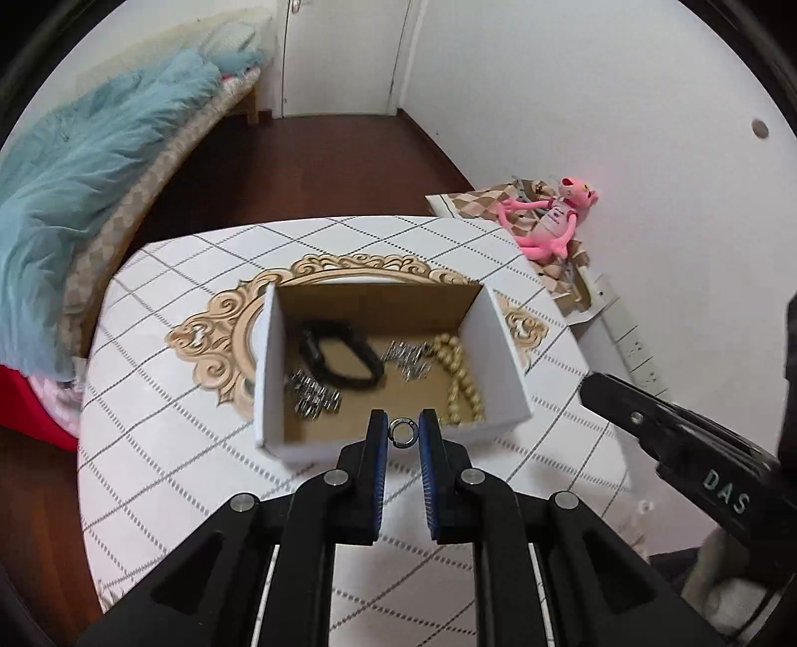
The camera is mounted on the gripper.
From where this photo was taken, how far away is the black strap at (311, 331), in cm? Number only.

23.8

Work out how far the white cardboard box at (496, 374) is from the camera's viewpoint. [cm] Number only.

24.2

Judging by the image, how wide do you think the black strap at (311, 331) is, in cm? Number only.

6.6

